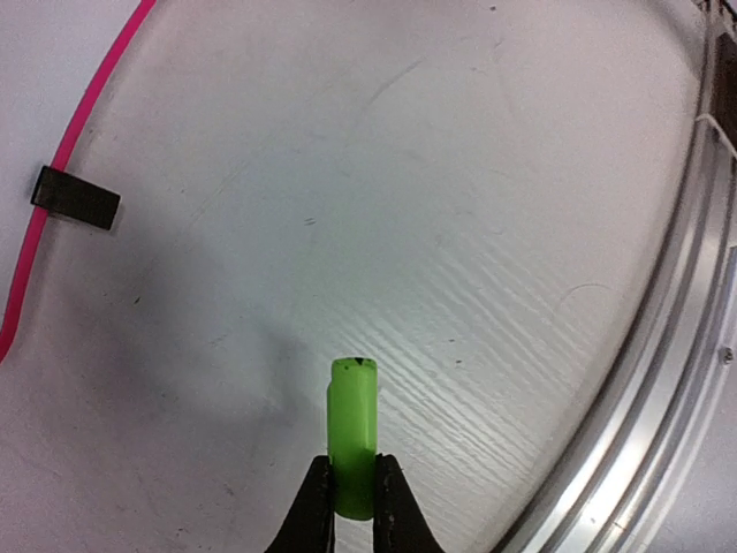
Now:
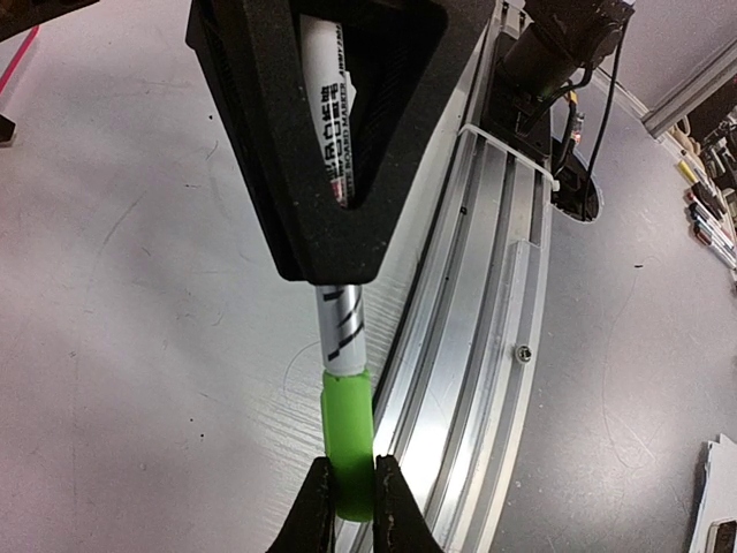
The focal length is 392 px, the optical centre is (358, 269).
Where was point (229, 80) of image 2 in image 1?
moved
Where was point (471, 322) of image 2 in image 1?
[701, 309]
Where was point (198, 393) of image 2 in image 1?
[466, 308]
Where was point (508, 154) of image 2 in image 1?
[732, 160]
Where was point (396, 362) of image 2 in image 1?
[647, 328]
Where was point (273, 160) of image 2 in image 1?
moved
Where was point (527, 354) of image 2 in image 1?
[729, 357]
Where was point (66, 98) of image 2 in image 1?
out of view
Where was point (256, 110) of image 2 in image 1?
moved
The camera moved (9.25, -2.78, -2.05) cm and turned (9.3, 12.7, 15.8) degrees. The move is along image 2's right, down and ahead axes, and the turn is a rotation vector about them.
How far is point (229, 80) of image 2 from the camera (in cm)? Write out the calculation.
Same point in image 1: it moved, so can't triangulate
Depth by eye: about 7.9 cm
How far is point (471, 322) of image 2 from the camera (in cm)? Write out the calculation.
Same point in image 1: (701, 309)
Lens distortion: too large to triangulate
Depth by eye: about 22.3 cm
